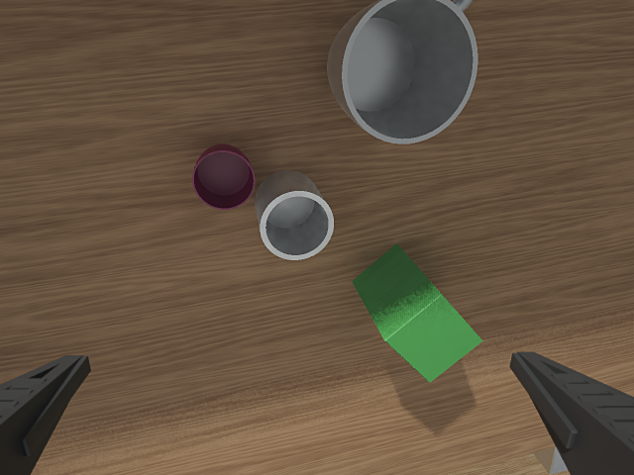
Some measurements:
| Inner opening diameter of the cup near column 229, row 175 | 0.044 meters |
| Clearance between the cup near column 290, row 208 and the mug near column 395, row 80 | 0.059 meters |
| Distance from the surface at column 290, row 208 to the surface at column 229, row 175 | 0.062 meters |
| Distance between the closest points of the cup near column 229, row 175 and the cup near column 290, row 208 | 0.010 meters |
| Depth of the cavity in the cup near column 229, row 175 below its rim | 0.028 meters |
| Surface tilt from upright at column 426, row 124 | 2 deg |
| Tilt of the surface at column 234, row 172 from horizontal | 0 deg |
